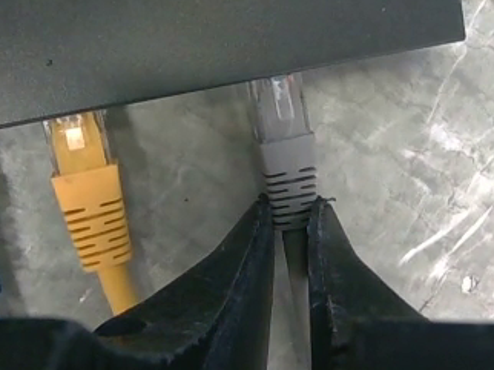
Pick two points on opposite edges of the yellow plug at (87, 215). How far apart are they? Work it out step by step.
Real size ~ 1.2 cm
Opposite edges: (65, 220), (124, 208)
Size in the image = sqrt((124 - 65)**2 + (220 - 208)**2) = 60 px
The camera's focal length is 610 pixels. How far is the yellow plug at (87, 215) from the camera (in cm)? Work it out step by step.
Depth = focal length * real size / size in the image = 610 * 1.2 / 60 = 12.2 cm
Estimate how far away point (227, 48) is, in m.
0.120
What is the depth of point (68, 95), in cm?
11.2
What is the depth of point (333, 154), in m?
0.156
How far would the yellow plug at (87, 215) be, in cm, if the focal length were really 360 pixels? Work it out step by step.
Depth = focal length * real size / size in the image = 360 * 1.2 / 60 = 7.2 cm
